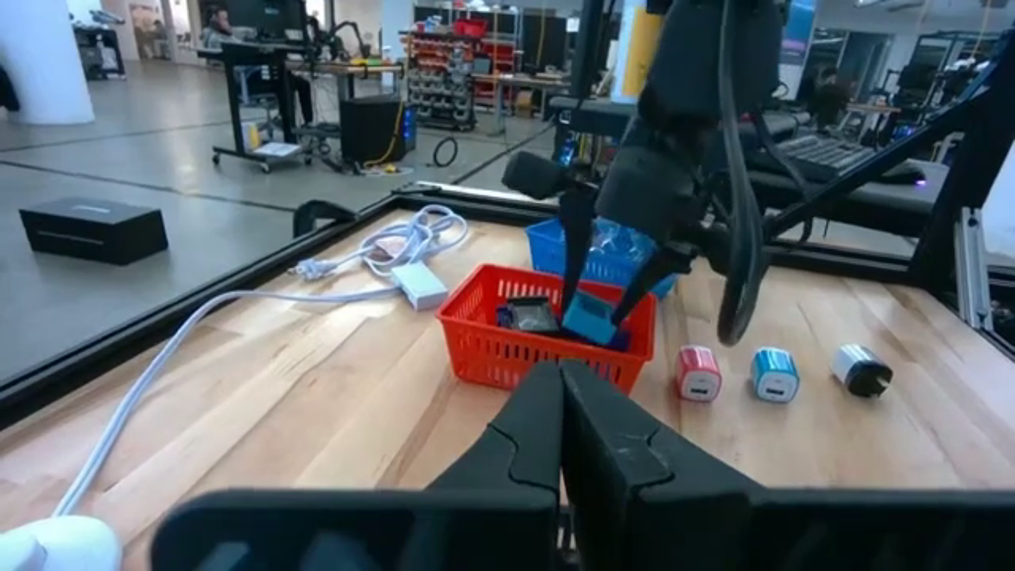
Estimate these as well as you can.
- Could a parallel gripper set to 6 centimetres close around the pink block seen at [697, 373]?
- Yes
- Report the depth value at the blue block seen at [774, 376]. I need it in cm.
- 39.0 centimetres.
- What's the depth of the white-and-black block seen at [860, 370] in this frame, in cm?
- About 40.9 centimetres.
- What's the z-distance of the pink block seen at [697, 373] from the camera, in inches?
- 15.1 inches from the camera.
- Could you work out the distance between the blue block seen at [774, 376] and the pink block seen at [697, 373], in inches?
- Straight line: 2.5 inches.
